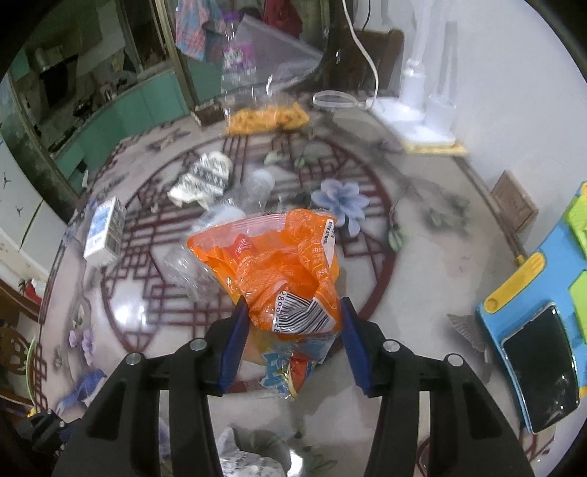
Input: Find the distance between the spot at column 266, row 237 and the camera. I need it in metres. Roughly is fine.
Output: 0.13 metres.
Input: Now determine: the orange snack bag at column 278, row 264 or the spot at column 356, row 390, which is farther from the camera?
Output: The spot at column 356, row 390.
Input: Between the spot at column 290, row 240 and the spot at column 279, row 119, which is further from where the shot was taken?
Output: The spot at column 279, row 119.
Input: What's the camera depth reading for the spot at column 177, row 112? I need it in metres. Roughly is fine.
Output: 1.99 metres.
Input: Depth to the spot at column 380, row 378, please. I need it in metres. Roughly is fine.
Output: 0.06 metres.
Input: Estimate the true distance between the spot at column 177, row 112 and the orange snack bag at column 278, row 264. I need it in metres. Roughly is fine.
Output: 2.76 metres.
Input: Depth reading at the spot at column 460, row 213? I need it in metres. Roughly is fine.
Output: 0.26 metres.
